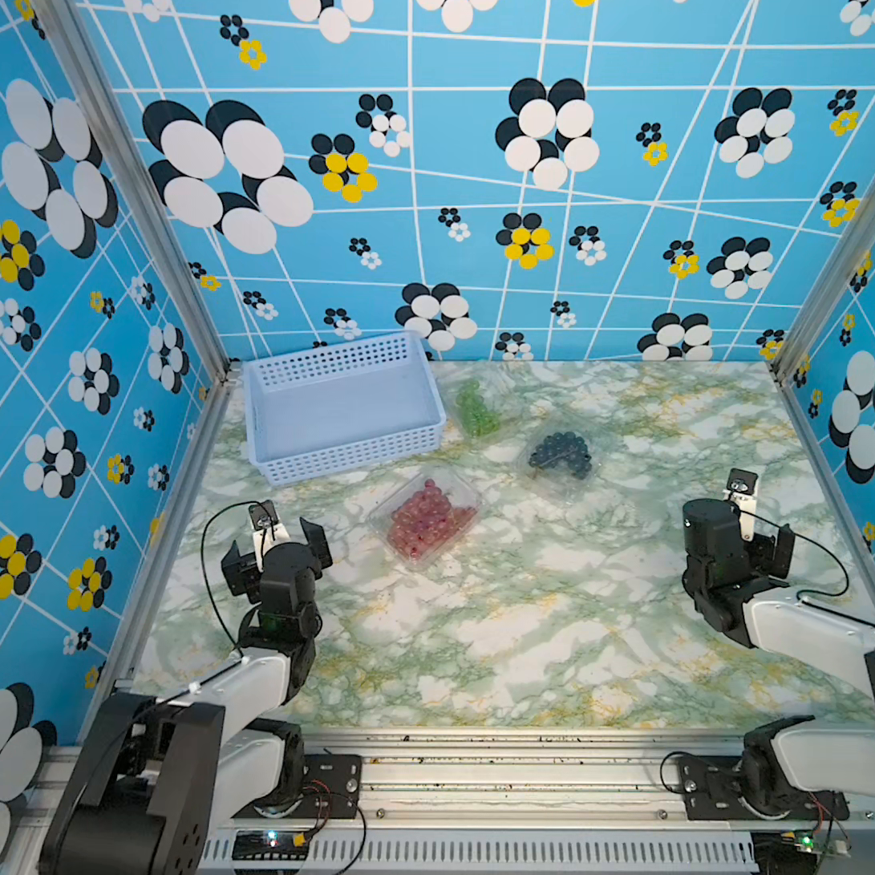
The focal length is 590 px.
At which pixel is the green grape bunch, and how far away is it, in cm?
(475, 413), 112.4 cm
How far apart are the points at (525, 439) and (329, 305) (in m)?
0.466
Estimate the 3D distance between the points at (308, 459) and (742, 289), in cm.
86.4
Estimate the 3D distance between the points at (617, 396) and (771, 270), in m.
0.360
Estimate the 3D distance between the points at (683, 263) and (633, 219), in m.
0.146
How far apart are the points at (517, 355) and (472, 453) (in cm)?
27.9
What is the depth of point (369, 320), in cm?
119.2
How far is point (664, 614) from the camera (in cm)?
90.3
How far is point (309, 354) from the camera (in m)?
1.154
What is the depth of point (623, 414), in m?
1.152
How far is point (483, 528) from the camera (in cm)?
99.1
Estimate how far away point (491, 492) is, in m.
1.040
